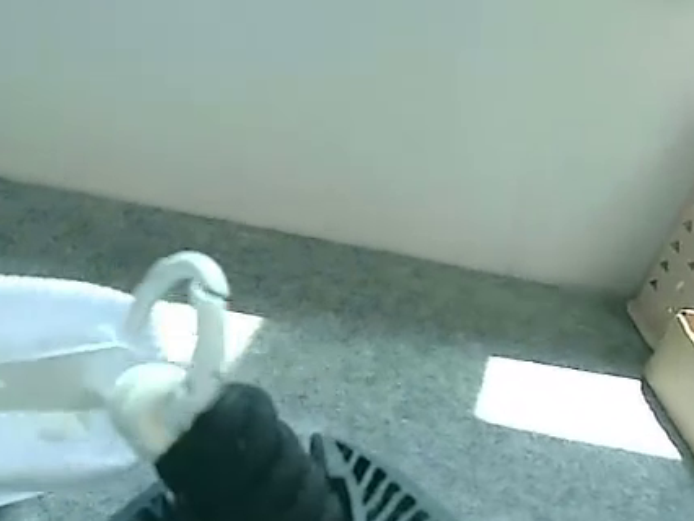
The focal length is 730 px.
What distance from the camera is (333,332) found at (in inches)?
16.67

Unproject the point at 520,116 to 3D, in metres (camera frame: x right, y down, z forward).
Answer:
(0.111, -0.092, 0.480)

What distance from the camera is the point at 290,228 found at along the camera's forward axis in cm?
51.0

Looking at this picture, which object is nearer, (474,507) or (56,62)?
(474,507)

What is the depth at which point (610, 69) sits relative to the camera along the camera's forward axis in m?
0.466

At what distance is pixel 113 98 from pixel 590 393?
33.8cm

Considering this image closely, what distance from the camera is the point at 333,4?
0.433 meters

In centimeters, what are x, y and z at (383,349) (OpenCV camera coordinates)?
(2.1, 5.1, 42.2)

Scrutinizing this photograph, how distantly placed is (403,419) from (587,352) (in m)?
0.164

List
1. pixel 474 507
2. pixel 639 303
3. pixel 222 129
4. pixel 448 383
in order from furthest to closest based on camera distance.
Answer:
1. pixel 639 303
2. pixel 222 129
3. pixel 448 383
4. pixel 474 507

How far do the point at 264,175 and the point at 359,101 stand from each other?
7.8cm

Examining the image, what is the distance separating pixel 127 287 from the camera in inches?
16.04

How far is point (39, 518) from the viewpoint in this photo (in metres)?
0.273

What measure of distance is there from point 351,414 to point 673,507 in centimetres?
17.3

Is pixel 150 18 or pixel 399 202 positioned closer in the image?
pixel 150 18

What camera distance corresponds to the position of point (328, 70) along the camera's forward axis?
0.454m

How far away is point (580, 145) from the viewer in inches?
19.40

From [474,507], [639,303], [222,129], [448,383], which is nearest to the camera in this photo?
[474,507]

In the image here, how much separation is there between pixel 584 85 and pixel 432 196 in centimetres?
11.7

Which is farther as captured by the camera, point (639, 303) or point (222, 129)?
point (639, 303)

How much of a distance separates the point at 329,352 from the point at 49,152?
0.221 meters

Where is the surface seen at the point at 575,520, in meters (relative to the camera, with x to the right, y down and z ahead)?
(0.110, 0.124, 0.346)

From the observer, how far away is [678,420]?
43.4 centimetres
